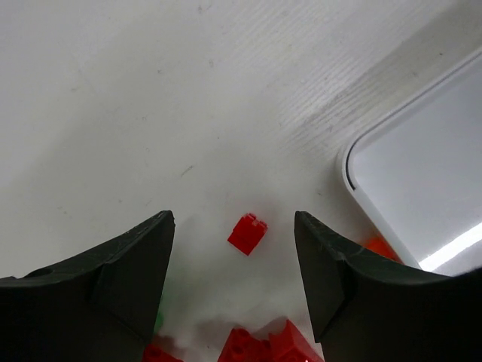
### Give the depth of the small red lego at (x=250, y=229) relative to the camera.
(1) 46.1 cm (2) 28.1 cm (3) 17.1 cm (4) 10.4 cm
(3)

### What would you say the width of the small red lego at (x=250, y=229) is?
1.6 cm

